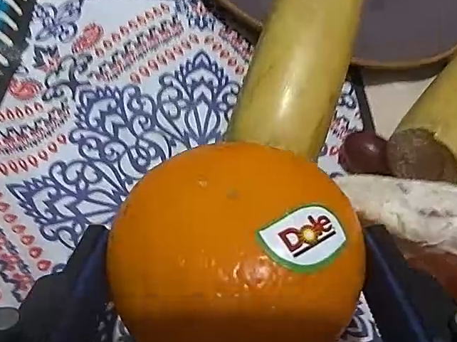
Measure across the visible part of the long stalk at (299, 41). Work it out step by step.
Physical size ≈ 3.6 cm
Endpoints: (262, 28), (351, 59)
Size in the image = sqrt((351 - 262)^2 + (59 - 28)^2) = 94 px
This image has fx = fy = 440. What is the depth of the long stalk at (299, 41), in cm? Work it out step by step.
Distance = focal length * physical size / size in the image = 440 * 3.6 / 94 = 16.9 cm
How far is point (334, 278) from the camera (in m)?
0.088
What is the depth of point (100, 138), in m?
0.169
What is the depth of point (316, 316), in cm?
8.6
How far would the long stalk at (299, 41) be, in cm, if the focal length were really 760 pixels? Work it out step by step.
Distance = focal length * physical size / size in the image = 760 * 3.6 / 94 = 29.1 cm
